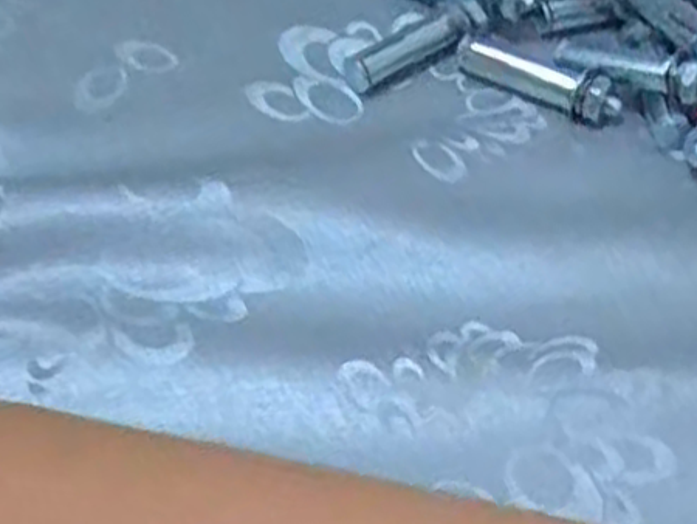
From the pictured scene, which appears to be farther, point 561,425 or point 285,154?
point 285,154

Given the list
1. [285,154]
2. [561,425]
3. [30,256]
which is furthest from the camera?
[285,154]

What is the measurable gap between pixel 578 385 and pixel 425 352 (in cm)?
3.9

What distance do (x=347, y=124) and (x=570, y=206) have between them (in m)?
0.07

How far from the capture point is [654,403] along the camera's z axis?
0.904 ft

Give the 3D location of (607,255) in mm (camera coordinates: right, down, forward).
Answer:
(74, -2, 313)

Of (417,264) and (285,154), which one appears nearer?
(417,264)

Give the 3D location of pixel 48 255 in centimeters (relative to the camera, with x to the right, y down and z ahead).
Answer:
(-7.8, -0.2, 29.8)

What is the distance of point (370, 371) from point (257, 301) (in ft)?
0.13

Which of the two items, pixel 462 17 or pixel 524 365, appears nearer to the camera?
pixel 524 365

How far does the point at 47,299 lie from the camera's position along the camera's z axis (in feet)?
0.96

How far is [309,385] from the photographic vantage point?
279 mm

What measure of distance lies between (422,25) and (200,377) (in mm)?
143

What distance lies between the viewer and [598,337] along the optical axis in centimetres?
28.8

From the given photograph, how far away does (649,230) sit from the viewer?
320mm

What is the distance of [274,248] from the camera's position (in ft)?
1.00

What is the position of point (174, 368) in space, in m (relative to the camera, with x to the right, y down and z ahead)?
(-0.043, 0.026, 0.281)

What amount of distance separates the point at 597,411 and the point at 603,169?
0.304ft

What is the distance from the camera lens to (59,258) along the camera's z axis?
298mm

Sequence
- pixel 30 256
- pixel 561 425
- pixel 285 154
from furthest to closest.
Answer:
pixel 285 154 > pixel 30 256 > pixel 561 425

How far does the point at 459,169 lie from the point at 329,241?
4.5 cm

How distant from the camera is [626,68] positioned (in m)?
0.34

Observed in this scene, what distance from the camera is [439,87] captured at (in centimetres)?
35.4
